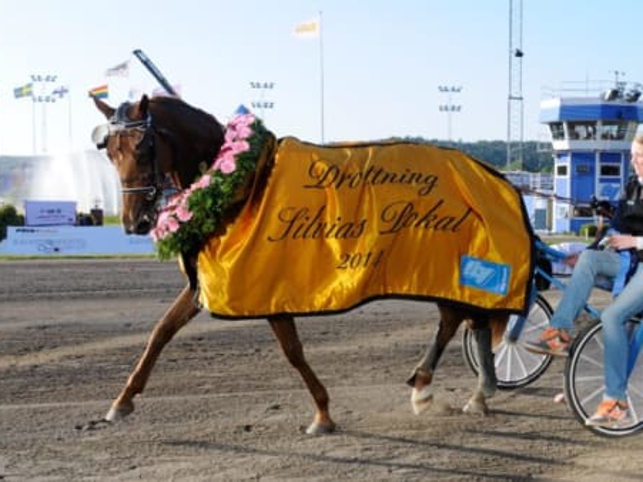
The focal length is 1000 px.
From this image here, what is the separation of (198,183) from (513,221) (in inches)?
81.6

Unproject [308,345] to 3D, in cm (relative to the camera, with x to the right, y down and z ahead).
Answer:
(-13, 103, 982)

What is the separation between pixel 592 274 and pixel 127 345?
5141 mm

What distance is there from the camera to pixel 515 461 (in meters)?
5.67

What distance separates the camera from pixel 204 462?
18.3 feet

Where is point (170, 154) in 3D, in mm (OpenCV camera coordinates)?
(-927, -529, 6156)

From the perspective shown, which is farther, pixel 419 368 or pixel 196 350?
pixel 196 350

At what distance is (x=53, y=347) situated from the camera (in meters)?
9.79

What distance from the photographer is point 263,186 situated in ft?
20.1

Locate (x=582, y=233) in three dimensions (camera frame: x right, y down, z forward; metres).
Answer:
(9.45, -0.28, 36.07)

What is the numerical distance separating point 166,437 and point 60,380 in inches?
90.1

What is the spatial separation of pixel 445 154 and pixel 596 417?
192 centimetres

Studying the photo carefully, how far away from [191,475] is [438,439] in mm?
1613

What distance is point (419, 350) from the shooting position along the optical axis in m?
9.59

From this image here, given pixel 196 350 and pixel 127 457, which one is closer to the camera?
pixel 127 457

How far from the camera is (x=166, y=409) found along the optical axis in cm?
682

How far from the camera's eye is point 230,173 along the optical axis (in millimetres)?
5953

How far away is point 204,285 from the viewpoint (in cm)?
601

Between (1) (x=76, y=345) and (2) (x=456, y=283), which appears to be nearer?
(2) (x=456, y=283)

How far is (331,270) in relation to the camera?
6152 millimetres

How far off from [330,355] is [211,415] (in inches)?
106
